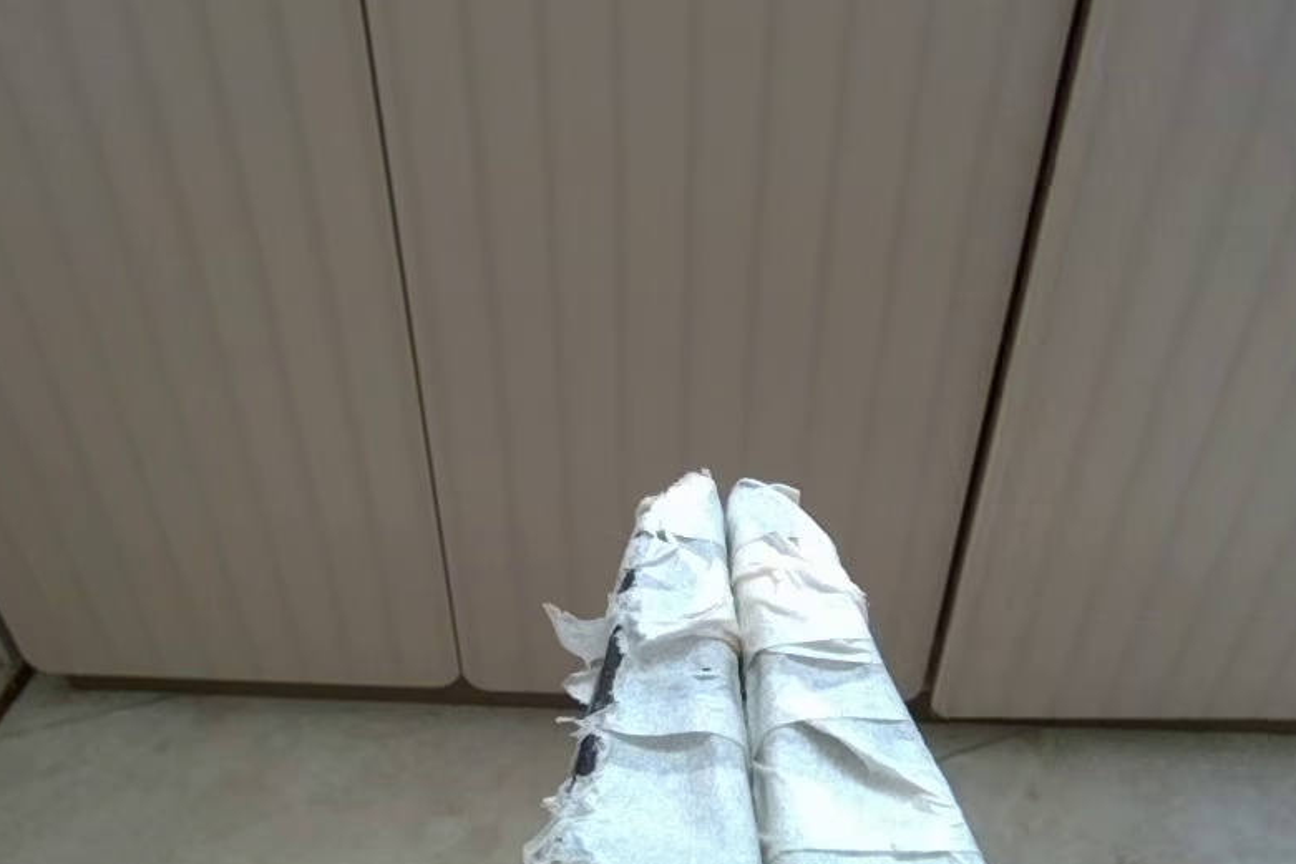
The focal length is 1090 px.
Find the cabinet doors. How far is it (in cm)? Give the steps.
Pixel: (716, 305)
Endpoints: (415, 333), (1001, 333)
Apparent span = 1001 − 415 = 586 px
True span ≈ 41.7 cm
Distance from the camera = focal length × true span / apparent span = 1090 × 41.7 / 586 = 77.6 cm
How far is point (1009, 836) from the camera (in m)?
0.946
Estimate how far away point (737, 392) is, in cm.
80.3
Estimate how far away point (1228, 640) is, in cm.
93.9
